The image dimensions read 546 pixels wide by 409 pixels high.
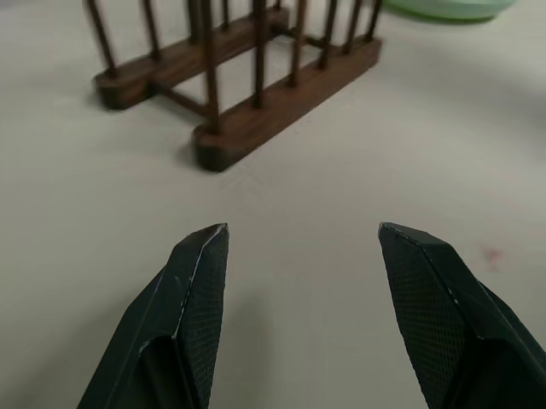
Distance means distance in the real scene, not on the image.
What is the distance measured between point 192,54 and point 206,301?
231 millimetres

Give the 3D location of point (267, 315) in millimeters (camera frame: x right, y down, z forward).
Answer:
(-2, 43, 130)

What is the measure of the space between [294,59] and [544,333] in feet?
0.618

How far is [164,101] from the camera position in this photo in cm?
23.8

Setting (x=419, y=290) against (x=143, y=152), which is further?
(x=143, y=152)

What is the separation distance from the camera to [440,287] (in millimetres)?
68

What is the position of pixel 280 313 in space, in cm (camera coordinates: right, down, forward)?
(0.3, 4.2, 13.1)

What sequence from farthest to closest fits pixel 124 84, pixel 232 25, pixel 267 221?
pixel 232 25
pixel 124 84
pixel 267 221

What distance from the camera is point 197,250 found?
78mm

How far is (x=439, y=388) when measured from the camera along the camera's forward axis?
0.069 metres

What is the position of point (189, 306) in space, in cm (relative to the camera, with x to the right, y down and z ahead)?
(-1.6, 2.0, 6.6)

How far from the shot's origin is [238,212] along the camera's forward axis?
0.172 m

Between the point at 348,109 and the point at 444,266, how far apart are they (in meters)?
0.193

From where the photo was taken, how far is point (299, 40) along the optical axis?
0.202 meters

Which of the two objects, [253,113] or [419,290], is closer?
[419,290]

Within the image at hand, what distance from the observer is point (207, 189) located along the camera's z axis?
0.182 meters

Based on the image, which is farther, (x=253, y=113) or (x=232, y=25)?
(x=232, y=25)

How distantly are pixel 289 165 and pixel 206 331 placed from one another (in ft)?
0.450

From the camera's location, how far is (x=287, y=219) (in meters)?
0.169

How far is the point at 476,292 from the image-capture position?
2.59 inches

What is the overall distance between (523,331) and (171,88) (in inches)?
8.90

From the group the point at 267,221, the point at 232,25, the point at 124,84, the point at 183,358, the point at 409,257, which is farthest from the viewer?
the point at 232,25
